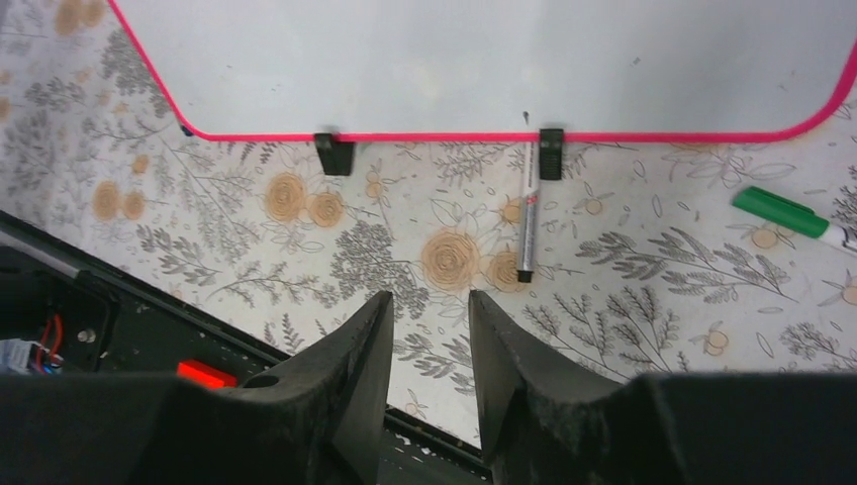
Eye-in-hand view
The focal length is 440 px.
### To find the whiteboard near (278, 70) in a copy of this photo flipped top-to-bottom, should you look on the right or left?
left

### A vertical line starts at the photo's centre and slides sideways. To cross the whiteboard near (278, 70) before reaching a side edge, which way should it slide, right or left?
left

### In the camera's view, shifting the gripper which way, right or left, would narrow the sideways gap to the marker near (780, 211)?
right

